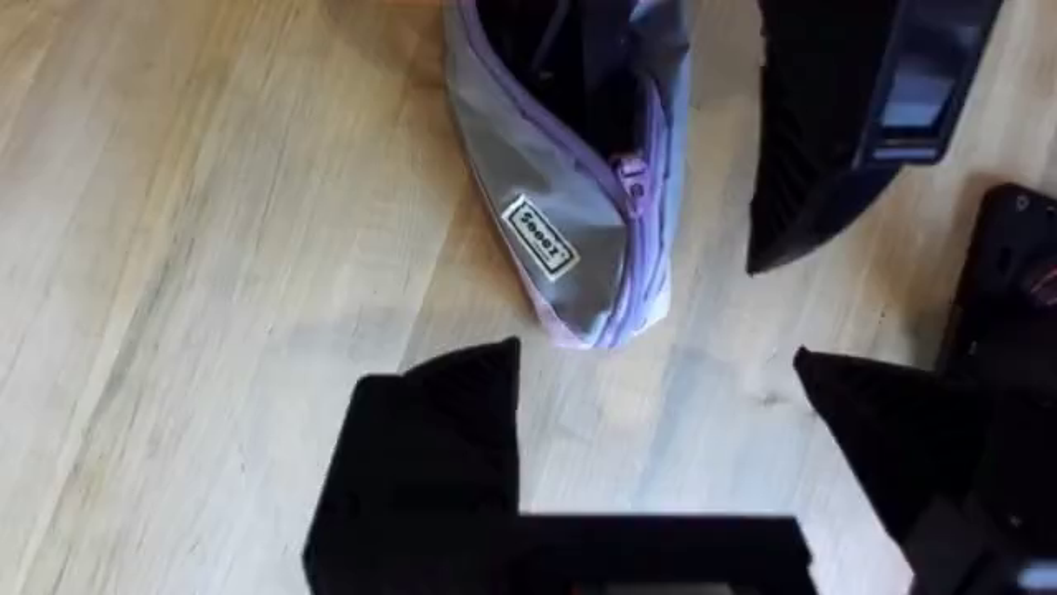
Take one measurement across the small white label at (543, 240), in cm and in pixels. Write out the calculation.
True span ≈ 3.9 cm
Edges: (512, 203), (567, 269)
Span in the image = √((567 − 512)² + (269 − 203)²) = 86 px
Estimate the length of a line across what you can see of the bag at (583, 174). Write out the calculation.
True span ≈ 9.3 cm
Edges: (476, 174), (682, 174)
Span in the image = 682 − 476 = 206 px
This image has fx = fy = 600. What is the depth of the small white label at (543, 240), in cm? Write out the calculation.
Distance = focal length × true span / span in the image = 600 × 3.9 / 86 = 27.2 cm
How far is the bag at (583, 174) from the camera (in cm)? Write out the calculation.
Distance = focal length × true span / span in the image = 600 × 9.3 / 206 = 27.1 cm
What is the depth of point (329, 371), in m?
0.319
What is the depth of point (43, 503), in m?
0.305
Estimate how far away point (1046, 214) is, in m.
0.345
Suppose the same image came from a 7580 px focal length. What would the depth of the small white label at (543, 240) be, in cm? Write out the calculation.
Distance = focal length × true span / span in the image = 7580 × 3.9 / 86 = 343.7 cm
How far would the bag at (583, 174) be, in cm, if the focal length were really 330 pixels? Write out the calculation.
Distance = focal length × true span / span in the image = 330 × 9.3 / 206 = 14.9 cm
